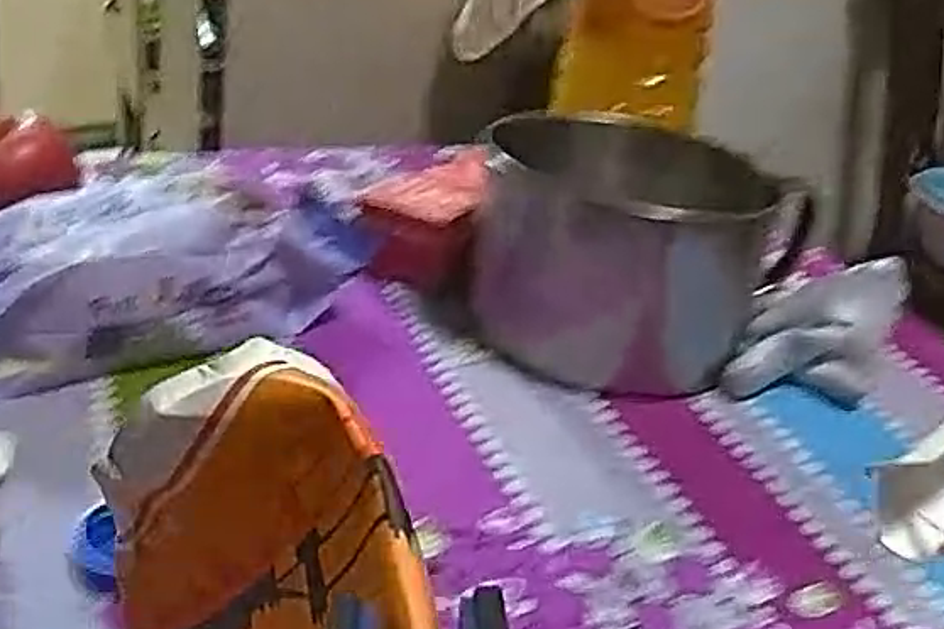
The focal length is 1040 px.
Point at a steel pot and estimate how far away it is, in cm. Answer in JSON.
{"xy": [631, 246], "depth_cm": 40.9}
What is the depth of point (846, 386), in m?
0.45
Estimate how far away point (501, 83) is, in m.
1.70
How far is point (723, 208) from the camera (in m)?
0.49
